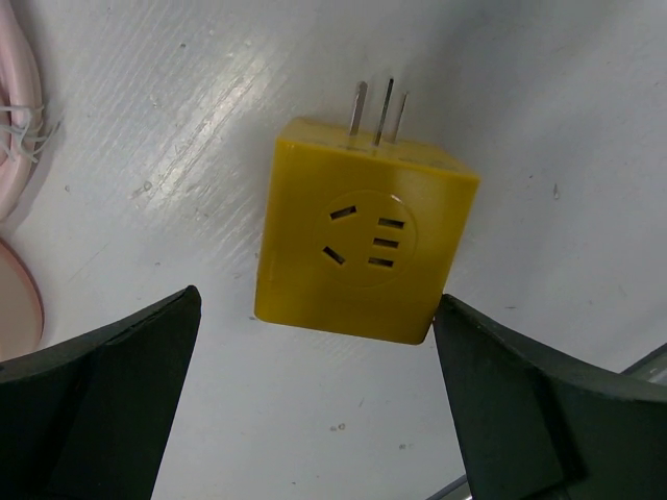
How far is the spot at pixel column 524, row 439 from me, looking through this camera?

The spot at pixel column 524, row 439 appears at a camera distance of 78 mm.

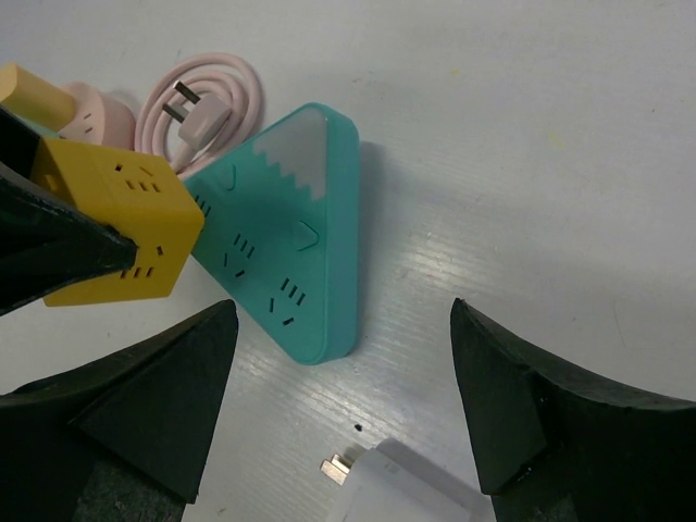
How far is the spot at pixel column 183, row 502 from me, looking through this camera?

The spot at pixel column 183, row 502 appears at a camera distance of 106 mm.

